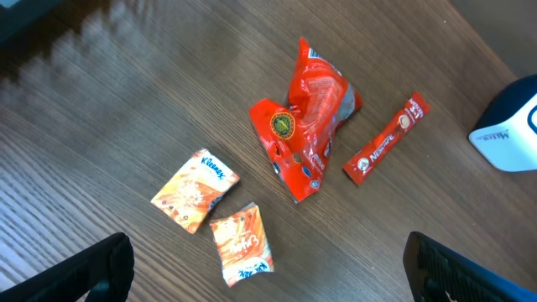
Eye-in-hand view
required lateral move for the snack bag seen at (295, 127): Right
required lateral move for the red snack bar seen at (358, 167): Right
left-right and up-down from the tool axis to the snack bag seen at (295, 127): 0.03 m to the right, then 0.02 m down
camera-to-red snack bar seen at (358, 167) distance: 0.33 m
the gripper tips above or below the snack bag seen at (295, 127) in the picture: Below
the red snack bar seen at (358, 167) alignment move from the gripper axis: 0.11 m to the right, then 0.09 m down
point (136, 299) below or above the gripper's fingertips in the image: Below
